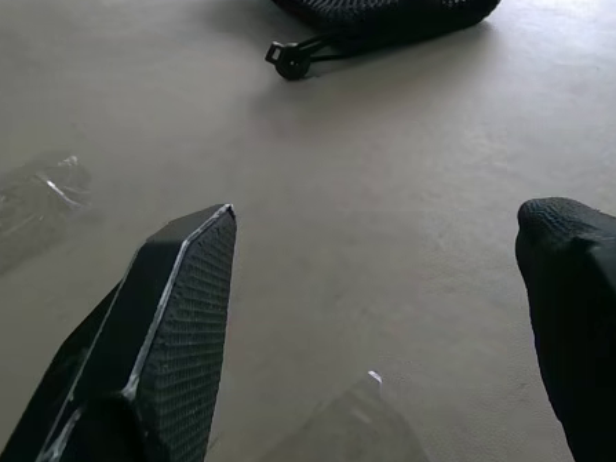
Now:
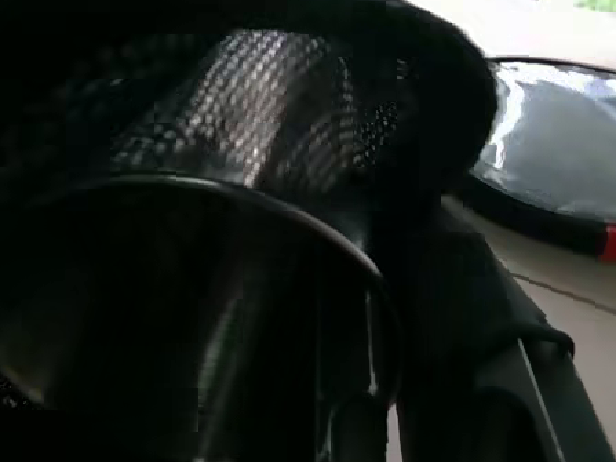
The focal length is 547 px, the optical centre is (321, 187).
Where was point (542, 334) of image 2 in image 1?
on the gripper
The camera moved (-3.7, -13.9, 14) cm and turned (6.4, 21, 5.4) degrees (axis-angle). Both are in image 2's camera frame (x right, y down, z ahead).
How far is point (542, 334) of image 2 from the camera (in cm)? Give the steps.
In image 1: it moves with the camera, so can't triangulate
Depth ≈ 5.9 cm
